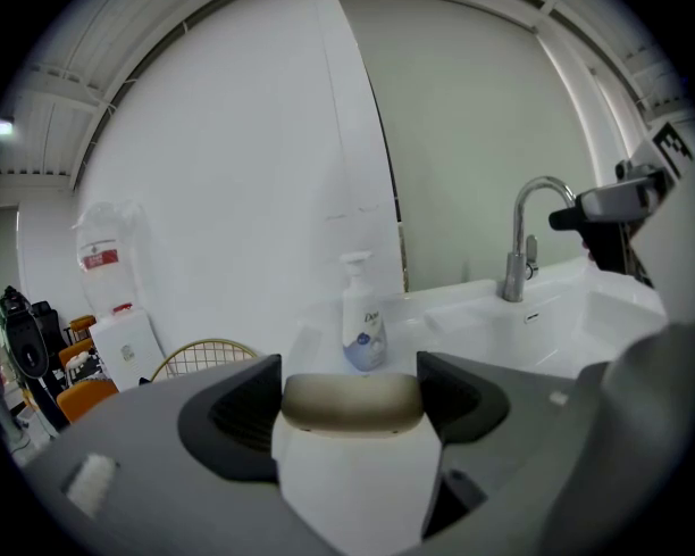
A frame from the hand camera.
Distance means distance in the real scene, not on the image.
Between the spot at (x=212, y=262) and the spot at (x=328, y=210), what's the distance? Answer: About 36 cm.
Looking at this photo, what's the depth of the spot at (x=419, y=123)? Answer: About 41 cm.
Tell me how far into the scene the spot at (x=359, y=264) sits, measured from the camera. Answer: About 20 cm.
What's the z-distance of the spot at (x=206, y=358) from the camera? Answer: About 45 cm.
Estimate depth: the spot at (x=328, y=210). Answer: About 36 cm.
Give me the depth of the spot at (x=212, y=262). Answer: About 41 cm.
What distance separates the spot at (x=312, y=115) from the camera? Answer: About 31 cm.
